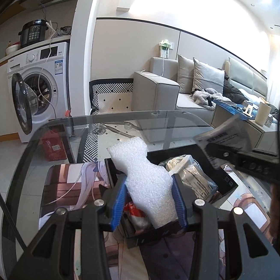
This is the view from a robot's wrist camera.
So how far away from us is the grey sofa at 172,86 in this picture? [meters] About 0.863 meters.
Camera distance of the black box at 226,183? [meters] Its depth is about 0.176 meters.
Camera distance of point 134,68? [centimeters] It's roughly 143.0 centimeters from the lens.
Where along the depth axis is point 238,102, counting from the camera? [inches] Estimated at 49.7 inches.
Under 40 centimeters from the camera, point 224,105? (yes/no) No.
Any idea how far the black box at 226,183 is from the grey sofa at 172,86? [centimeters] Around 82.7 centimeters, point to point.
